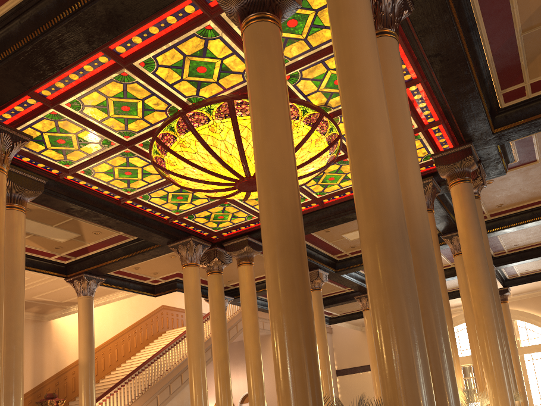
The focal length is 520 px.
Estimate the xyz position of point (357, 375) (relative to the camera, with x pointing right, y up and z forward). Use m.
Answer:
(4.57, -8.80, 25.38)

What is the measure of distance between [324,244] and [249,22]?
28.7 ft

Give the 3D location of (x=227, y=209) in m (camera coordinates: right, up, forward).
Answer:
(-0.85, -0.15, 10.50)

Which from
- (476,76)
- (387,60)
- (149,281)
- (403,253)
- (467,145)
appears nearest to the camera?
(403,253)

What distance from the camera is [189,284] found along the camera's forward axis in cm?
1064

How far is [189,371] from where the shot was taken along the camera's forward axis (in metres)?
9.98

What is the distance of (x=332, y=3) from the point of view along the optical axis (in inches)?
177

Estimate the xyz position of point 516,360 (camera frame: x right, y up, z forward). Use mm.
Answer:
(9044, -5636, 17713)

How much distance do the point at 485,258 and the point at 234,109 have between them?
14.4 ft

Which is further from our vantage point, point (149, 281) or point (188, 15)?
point (149, 281)

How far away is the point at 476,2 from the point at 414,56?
3.04ft

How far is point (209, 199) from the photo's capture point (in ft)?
32.7

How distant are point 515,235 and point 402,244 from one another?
11937 mm

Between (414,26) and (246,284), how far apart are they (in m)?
6.46

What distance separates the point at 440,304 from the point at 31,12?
191 inches

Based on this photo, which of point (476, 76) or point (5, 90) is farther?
point (476, 76)

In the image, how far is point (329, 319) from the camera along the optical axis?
22.0m

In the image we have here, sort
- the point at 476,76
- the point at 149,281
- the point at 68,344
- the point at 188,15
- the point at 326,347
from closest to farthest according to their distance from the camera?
the point at 188,15
the point at 476,76
the point at 326,347
the point at 149,281
the point at 68,344

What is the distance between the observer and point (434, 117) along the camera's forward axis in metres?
8.14

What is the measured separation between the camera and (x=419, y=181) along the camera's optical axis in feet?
15.1

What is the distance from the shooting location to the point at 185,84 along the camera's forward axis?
6925 millimetres

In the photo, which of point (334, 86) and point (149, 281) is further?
point (149, 281)

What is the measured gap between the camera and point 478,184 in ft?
29.7
